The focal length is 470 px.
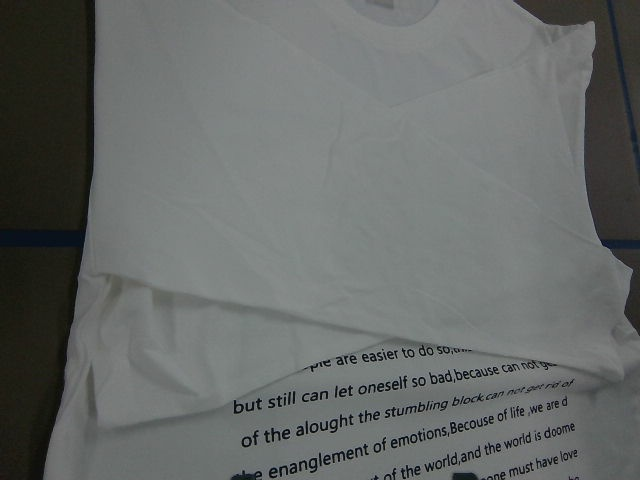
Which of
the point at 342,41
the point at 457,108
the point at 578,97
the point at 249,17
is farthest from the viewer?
the point at 578,97

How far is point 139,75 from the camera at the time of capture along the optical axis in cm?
31.1

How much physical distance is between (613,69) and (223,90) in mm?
491

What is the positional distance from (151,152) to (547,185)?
1.212ft

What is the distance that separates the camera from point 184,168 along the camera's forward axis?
0.312m

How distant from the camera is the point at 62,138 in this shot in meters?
0.284

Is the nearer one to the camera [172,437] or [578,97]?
[172,437]

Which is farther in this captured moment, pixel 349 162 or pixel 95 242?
pixel 349 162

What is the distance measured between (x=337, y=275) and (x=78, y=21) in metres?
0.243

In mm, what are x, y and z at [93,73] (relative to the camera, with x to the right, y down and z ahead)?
(-146, -109, 299)

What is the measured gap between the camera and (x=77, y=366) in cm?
26.2

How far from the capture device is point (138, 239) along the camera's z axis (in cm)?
28.9

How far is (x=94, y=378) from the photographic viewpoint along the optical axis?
0.869 ft

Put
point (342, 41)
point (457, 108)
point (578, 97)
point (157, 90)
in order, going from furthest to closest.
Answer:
point (578, 97) > point (457, 108) > point (342, 41) > point (157, 90)

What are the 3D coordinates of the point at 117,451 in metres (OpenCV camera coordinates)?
(-0.116, 0.120, 0.266)

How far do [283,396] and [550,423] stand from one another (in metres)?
0.258

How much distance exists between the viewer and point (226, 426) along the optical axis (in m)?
0.294

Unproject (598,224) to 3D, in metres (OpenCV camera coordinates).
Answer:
(0.295, -0.019, 0.493)

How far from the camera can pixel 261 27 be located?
35.8cm

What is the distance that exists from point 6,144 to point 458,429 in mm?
372

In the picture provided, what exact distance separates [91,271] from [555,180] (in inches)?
16.72

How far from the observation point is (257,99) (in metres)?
0.345
